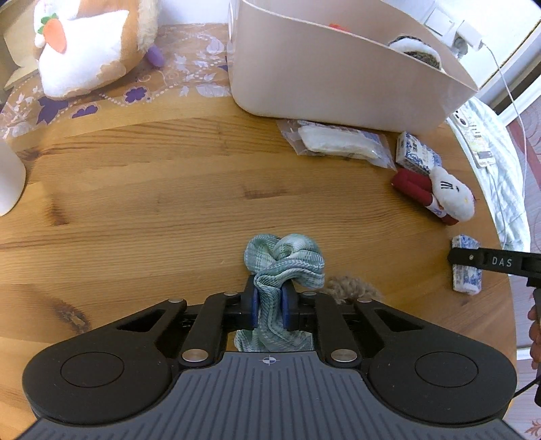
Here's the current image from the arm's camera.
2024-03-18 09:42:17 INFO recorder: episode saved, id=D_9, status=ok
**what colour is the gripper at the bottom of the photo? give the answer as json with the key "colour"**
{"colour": "black"}

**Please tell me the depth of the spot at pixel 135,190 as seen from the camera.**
0.179 m

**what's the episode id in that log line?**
D_9

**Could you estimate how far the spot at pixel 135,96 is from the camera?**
0.212 m

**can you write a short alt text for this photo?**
a black gripper reaches over a crumpled pale cloth on a wooden table, with a box and some small items behind it.

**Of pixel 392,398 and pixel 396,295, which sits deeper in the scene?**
Pixel 396,295

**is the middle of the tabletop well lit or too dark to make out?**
well lit

